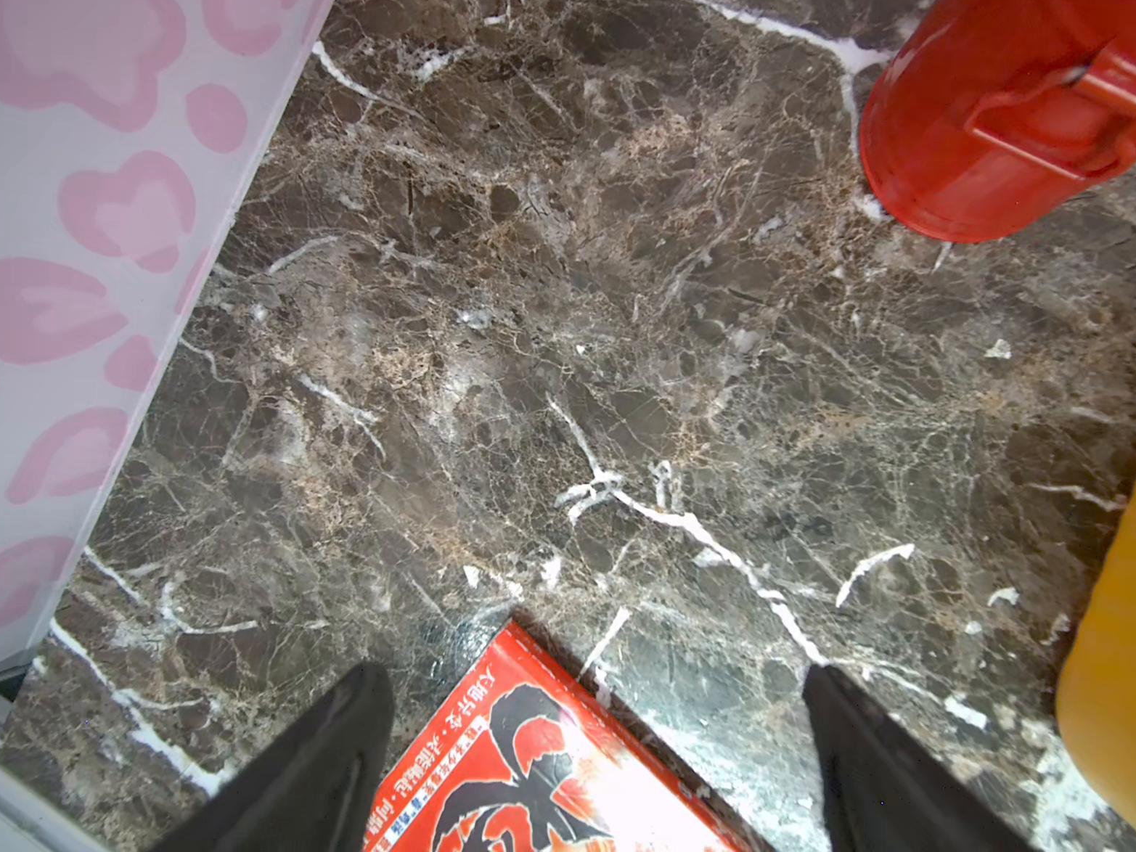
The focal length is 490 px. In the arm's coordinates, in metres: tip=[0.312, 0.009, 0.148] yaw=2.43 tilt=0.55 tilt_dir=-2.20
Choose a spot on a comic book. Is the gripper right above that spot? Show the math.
Comic book: pixel (523, 771)
Spot straight below the gripper: (612, 552)
Error right in the picture: about -0.040 m
Error up in the picture: about -0.087 m
Picture right, in the arm's axes = (cos(yaw), sin(yaw)) = (cos(2.43), sin(2.43)) = (-0.757, 0.653)
Picture up, in the arm's axes = (-sin(yaw), cos(yaw)) = (-0.653, -0.757)
Move = error right * picture right + error up * picture up = -0.040 * (-0.757, 0.653) + (-0.087) * (-0.653, -0.757) = (0.087, 0.040) m
New position = tip + move = (0.312, 0.009) + (0.087, 0.040) = (0.399, 0.049) m
Distance to move = sqrt(0.087^2 + 0.040^2) = 0.096 m
Lined up (within 0.02 m)? 0.096 >= 0.02, so no
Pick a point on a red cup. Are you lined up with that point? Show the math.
Red cup: pixel (1046, 79)
Spot straight below the gripper: (612, 552)
Error right in the picture: about 0.122 m
Error up in the picture: about 0.138 m
Picture right, in the arm's axes = (cos(yaw), sin(yaw)) = (cos(2.43), sin(2.43)) = (-0.757, 0.653)
Picture up, in the arm's axes = (-sin(yaw), cos(yaw)) = (-0.653, -0.757)
Move = error right * picture right + error up * picture up = 0.122 * (-0.757, 0.653) + 0.138 * (-0.653, -0.757) = (-0.182, -0.025) m
New position = tip + move = (0.312, 0.009) + (-0.182, -0.025) = (0.130, -0.016) m
Distance to move = sqrt((-0.182)^2 + (-0.025)^2) = 0.184 m
Lined up (within 0.02 m)? 0.184 >= 0.02, so no
